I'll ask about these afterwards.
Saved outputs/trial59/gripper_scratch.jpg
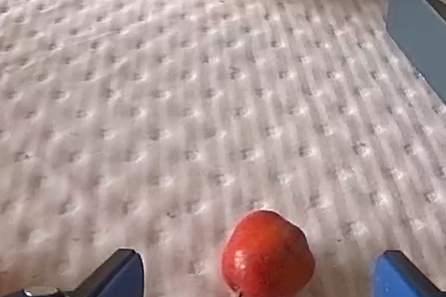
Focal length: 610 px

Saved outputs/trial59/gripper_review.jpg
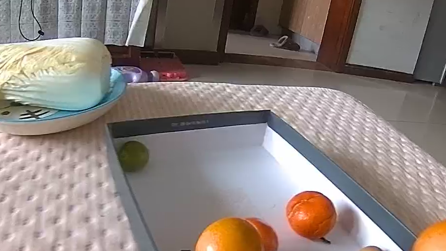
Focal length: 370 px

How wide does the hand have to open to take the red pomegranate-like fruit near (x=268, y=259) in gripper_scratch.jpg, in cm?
approximately 3.1 cm
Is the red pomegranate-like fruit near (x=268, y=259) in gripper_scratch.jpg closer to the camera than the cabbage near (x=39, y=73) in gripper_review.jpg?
yes
